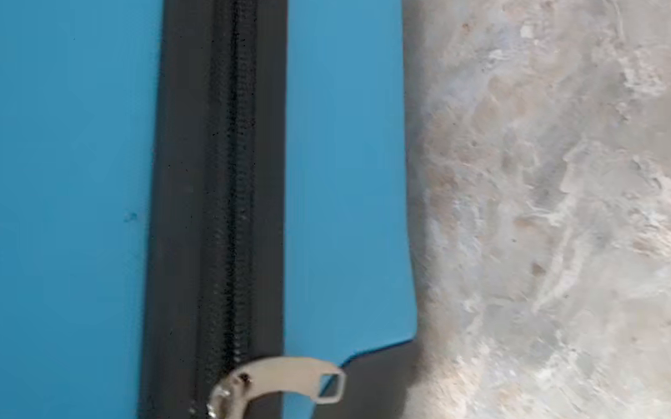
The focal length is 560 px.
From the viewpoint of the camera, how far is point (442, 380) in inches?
9.22

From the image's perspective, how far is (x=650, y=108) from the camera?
0.586 feet

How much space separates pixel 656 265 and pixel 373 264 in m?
0.098

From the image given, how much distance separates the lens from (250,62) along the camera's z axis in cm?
15.8

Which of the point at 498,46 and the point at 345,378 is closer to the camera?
the point at 345,378

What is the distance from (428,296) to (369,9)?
114mm

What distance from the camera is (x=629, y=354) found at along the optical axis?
181mm

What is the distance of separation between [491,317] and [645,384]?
0.061m

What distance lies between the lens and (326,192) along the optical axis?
0.622 feet

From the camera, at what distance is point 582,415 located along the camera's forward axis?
192mm

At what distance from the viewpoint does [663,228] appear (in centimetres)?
17.4

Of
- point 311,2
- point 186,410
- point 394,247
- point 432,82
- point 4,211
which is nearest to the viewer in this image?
point 4,211

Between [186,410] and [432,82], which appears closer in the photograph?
[186,410]

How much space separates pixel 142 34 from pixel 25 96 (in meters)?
0.028

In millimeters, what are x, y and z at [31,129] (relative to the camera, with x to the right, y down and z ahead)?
(-59, -16, 124)

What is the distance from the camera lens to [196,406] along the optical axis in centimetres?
15.0

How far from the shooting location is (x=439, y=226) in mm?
239

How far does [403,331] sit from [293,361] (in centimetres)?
6.0

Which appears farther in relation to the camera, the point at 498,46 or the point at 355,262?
the point at 498,46

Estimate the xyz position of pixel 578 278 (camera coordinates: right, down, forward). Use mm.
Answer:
(89, 24, 195)

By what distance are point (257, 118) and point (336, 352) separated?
7.6cm

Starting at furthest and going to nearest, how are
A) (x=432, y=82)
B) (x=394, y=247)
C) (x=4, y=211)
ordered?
(x=432, y=82), (x=394, y=247), (x=4, y=211)

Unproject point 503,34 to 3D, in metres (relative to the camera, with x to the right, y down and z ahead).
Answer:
(0.071, -0.068, 0.222)
